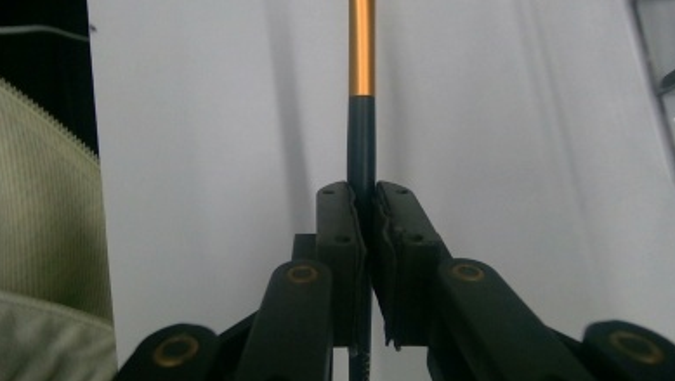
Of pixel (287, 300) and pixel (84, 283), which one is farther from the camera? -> Pixel (84, 283)
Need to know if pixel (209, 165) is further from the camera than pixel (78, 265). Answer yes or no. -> No
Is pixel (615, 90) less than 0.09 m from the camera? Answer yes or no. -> No
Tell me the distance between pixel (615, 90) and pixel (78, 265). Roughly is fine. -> 0.25 m
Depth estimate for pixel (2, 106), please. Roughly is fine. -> 0.16 m
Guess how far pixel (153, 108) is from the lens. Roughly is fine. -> 0.15 m
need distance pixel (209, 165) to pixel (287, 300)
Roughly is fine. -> 0.10 m
